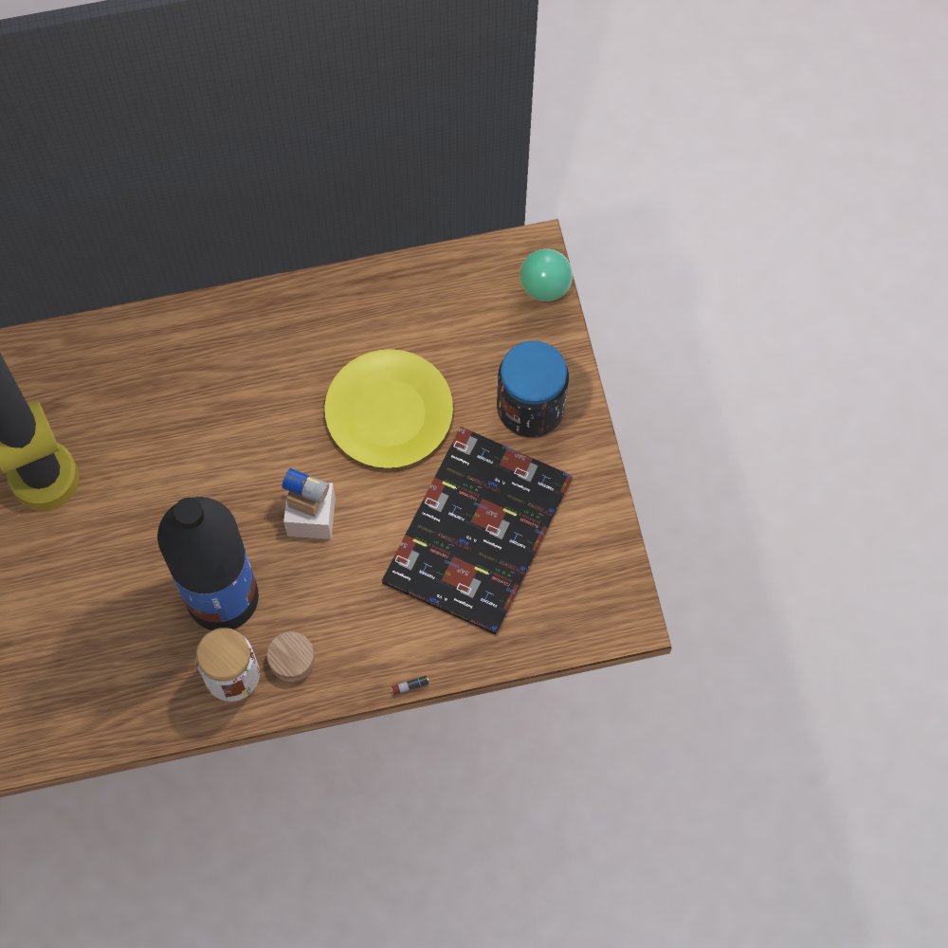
The jar at (x=532, y=389) lies at a distance from the battery at (x=410, y=684) of about 0.38 m.
The camera is separated from the plate at (x=389, y=408) by 2.44 m.
The jar at (x=532, y=389) appears at a camera distance of 2.33 m.
From the look of it, the spot at pixel (x=445, y=605) is 2.34 m from the camera.
From the viewpoint of this photo, the battery at (x=410, y=684) is 2.31 m away.
